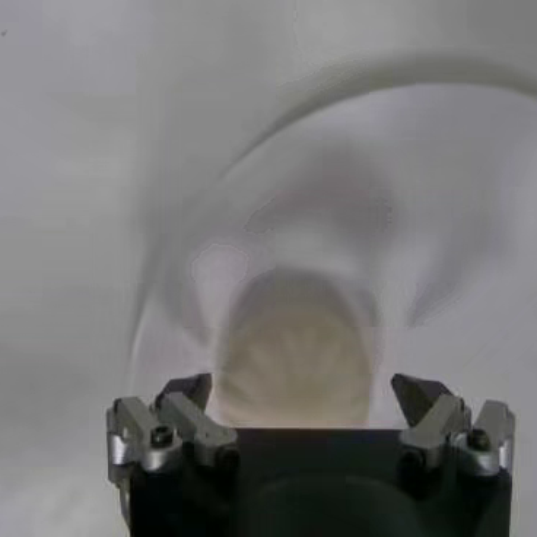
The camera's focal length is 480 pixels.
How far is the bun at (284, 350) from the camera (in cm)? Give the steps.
Real size ≈ 8.1 cm
Opposite edges: (222, 350), (371, 350)
Size in pixels = 371 - 222 = 149 px
Depth = focal length * real size / size in pixels = 480 * 8.1 / 149 = 26.1 cm
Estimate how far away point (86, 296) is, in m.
0.254
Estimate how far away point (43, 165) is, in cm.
24.9
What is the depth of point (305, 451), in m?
0.153
